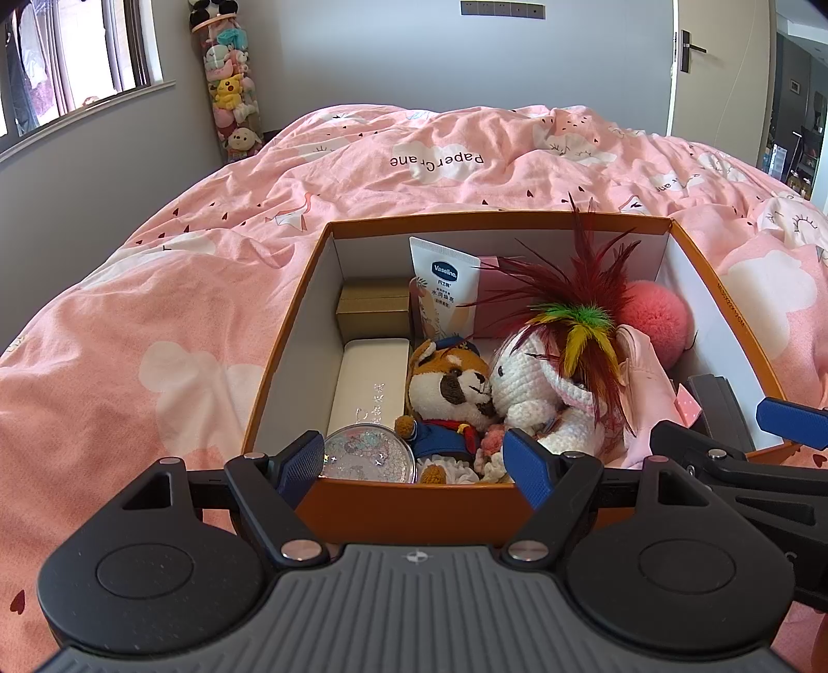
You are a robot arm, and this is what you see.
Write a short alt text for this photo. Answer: A robot gripper faces an open box of toys and small items on a pink bed.
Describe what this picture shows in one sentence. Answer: An open box holding stuffed toys, a tube, smaller boxes and other odds and ends sits on a pink patterned bedspread, with a dark gripper in the foreground and a window and door behind.
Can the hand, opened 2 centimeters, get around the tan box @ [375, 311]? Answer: Nope.
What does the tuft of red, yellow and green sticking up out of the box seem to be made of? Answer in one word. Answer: Feathers
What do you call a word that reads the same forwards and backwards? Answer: A palindrome
